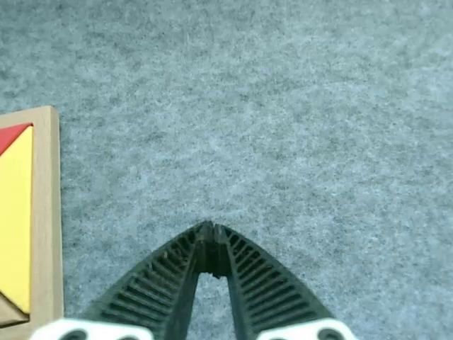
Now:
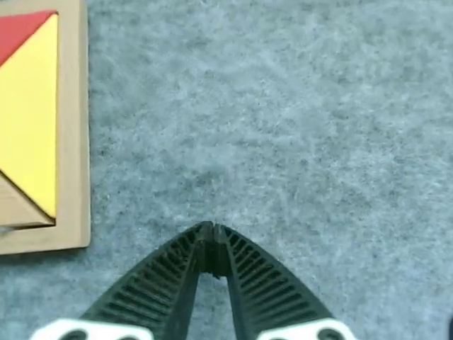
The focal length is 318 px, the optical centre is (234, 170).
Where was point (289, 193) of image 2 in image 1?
hidden
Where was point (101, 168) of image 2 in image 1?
[73, 260]
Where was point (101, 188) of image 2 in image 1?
[73, 278]
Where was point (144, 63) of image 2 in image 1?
[109, 158]
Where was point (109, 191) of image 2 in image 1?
[81, 281]
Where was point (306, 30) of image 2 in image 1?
[248, 116]
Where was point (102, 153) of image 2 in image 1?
[73, 245]
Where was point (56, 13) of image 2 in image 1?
[32, 125]
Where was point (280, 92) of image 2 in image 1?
[231, 171]
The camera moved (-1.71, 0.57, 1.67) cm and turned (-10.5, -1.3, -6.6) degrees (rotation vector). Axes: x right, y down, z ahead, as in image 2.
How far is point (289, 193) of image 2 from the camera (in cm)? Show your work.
In image 1: hidden, so can't triangulate
Estimated depth ~ 13.5 cm
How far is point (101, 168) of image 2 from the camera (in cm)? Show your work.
In image 1: (73, 260)
Lens distortion: small
With the camera's turn undone = (73, 260) rotated by (10.5, 1.3, 6.6) degrees = (81, 181)
Parallax in x = 81 - 101 = -20 px
Pixels from centre = 81 - 234 = -153 px
Depth = (focal length * move right - pixels from centre * move ahead) / parallax = (318 * (-1.71) - (-153) * 1.67) / (-20) = (-543.78 - (-255.51)) / (-20) = -288.27 / (-20) = 14.4 cm
